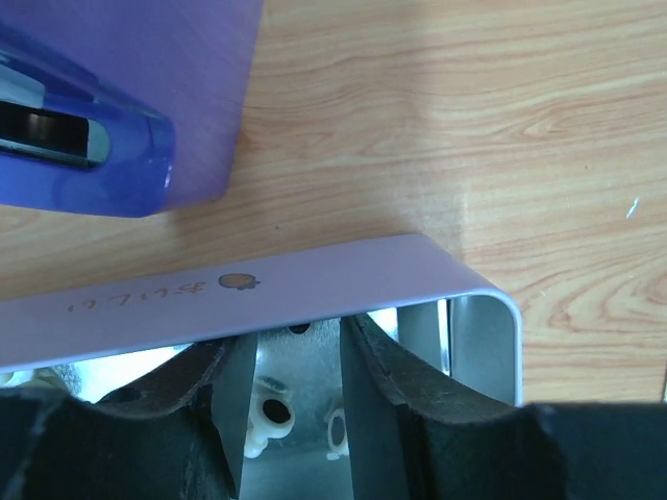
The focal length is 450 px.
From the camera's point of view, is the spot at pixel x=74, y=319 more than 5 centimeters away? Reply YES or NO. YES
